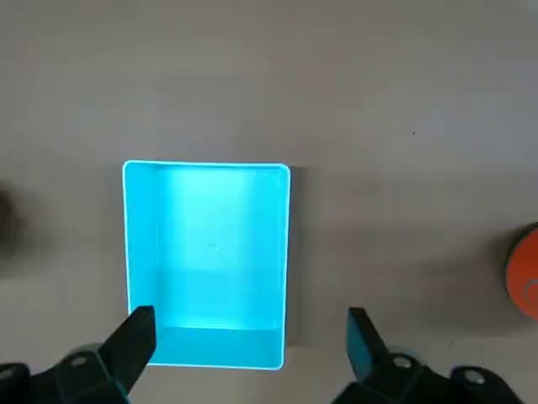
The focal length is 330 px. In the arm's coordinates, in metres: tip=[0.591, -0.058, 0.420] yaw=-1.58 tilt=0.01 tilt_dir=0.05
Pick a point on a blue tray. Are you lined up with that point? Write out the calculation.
Blue tray: pixel (206, 223)
Where the gripper would land: (269, 206)
Error right in the picture ≈ -0.114 m
Error up in the picture ≈ -0.029 m
Picture right, in the arm's axes = (cos(yaw), sin(yaw)) = (cos(-1.58), sin(-1.58)) = (-0.009, -1.000)
Picture up, in the arm's axes = (-sin(yaw), cos(yaw)) = (1.000, -0.009)
Move = error right * picture right + error up * picture up = -0.114 * (-0.009, -1.000) + (-0.029) * (1.000, -0.009) = (-0.028, 0.114) m
Target = tip + move = (0.591, -0.058) + (-0.028, 0.114) = (0.563, 0.056) m
Length of the move = sqrt((-0.028)^2 + 0.114^2) = 0.117 m
Lined up (within 0.02 m)? 0.117 >= 0.02, so no
